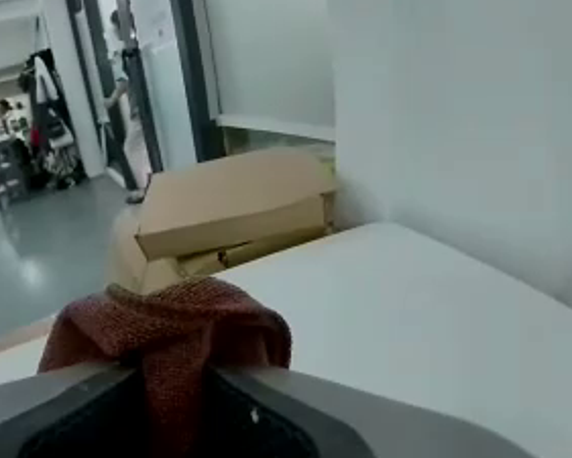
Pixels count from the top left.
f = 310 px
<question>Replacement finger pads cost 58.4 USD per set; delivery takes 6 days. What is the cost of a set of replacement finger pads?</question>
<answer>58.4 USD per set</answer>
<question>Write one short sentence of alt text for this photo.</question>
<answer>A gripper holds a reddish-brown cloth beside a white tabletop, with cardboard boxes and an indoor workspace behind it.</answer>
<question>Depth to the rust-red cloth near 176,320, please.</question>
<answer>3.6 inches</answer>
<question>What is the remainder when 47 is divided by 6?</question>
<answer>The remainder is 5, since 6 times 7 is 42.</answer>
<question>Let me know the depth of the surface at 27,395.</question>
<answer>2.1 inches</answer>
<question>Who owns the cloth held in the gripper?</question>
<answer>The photo can't show who owns the cloth.</answer>
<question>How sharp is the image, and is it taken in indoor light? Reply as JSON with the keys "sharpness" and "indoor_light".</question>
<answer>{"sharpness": "somewhat soft", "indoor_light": true}</answer>
